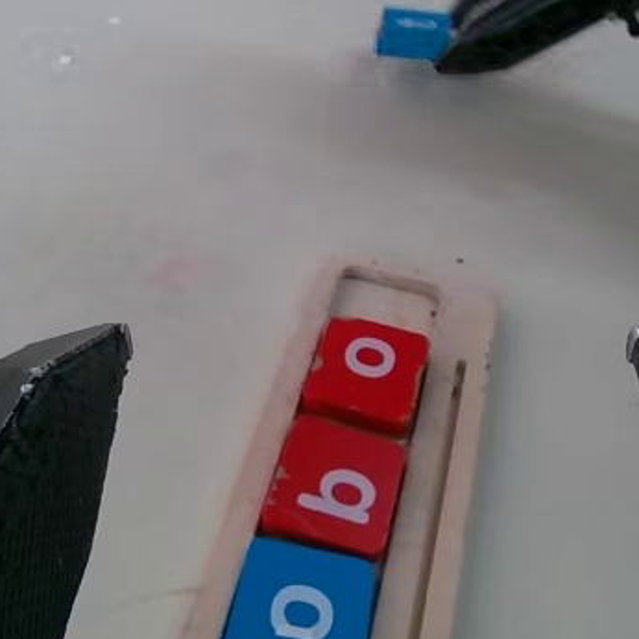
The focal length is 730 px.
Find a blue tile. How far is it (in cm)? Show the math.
Position in the image: (301, 617)
Endpoints: (233, 602), (368, 633)
Span in pixels = √((368 − 233)² + (633 − 602)²) = 139 px
Real span ≈ 3.1 cm
Distance from the camera = focal length × real span ÷ span in pixels = 730 × 3.1 ÷ 139 = 16.3 cm
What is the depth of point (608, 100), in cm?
31.6
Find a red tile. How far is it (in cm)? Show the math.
Position in the image: (362, 385)
Endpoints: (314, 361), (420, 388)
Span in pixels = √((420 − 314)² + (388 − 361)²) = 109 px
Real span ≈ 3.0 cm
Distance from the camera = focal length × real span ÷ span in pixels = 730 × 3.0 ÷ 109 = 20.1 cm
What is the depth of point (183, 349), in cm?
22.0
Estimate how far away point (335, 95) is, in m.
0.304
